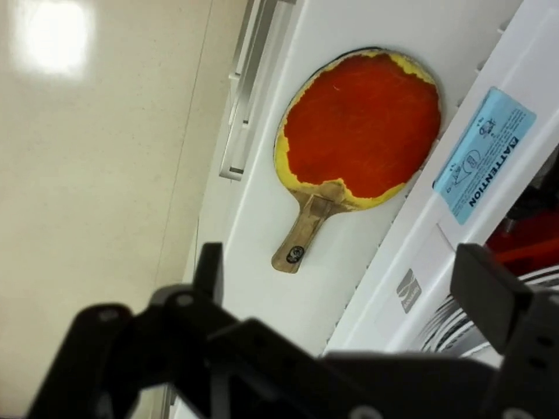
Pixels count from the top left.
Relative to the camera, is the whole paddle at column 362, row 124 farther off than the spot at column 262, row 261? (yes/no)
no
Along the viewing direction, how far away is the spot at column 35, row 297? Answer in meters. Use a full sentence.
In camera coordinates, the spot at column 35, row 297 has a depth of 1.667 m.
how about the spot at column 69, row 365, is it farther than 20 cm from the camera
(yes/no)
no
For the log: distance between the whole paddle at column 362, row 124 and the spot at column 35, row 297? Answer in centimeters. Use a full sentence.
The direct distance between the whole paddle at column 362, row 124 and the spot at column 35, row 297 works out to 170.2 cm.
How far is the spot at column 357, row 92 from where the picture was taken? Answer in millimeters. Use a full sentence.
Along the camera's viewing axis, the spot at column 357, row 92 is 391 mm out.
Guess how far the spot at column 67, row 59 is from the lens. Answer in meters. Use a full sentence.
In camera coordinates, the spot at column 67, row 59 has a depth of 1.178 m.
